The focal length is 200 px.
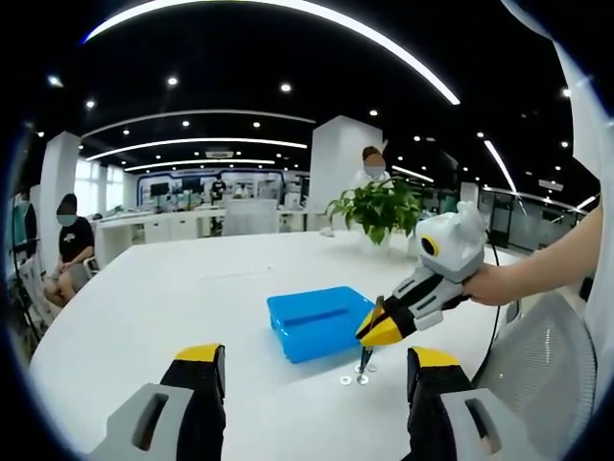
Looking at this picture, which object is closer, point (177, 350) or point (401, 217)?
point (177, 350)

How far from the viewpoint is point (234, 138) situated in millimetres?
3992

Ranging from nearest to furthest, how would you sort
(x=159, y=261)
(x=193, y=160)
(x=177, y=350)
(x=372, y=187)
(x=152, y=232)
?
(x=177, y=350) → (x=159, y=261) → (x=372, y=187) → (x=152, y=232) → (x=193, y=160)

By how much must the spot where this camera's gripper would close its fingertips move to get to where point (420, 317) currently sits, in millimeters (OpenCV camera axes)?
(106, 13, 71)

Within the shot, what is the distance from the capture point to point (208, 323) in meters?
0.323

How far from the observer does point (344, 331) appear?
276 millimetres

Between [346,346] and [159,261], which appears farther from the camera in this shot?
[159,261]

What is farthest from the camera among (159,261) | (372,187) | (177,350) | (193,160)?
(193,160)

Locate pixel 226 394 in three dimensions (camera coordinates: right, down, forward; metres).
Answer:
(-0.112, 0.179, 0.185)

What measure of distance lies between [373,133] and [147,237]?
3948mm

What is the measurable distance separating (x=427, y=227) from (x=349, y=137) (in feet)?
11.111

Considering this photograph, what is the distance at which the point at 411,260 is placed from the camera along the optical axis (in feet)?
2.599

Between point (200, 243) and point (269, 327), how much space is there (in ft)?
2.516

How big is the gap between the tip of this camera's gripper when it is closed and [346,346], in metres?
0.202

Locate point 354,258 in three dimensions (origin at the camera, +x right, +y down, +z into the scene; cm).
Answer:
(14.6, 3.6, 78.5)

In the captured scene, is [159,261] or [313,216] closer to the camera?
[159,261]

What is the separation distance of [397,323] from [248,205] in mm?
1624

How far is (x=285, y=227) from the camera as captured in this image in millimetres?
3620

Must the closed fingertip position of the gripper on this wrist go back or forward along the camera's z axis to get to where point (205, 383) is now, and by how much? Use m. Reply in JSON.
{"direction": "back", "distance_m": 0.054}

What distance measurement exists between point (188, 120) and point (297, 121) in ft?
7.594

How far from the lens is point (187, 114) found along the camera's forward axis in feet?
8.477

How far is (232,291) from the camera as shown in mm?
459

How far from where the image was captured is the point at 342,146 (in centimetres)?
299.1

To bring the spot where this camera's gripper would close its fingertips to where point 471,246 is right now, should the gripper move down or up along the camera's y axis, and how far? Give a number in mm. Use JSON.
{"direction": "up", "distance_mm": 62}

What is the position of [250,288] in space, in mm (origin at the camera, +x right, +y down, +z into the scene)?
(-167, 98, 485)

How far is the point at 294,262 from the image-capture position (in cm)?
70.0

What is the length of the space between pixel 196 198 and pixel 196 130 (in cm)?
173.6
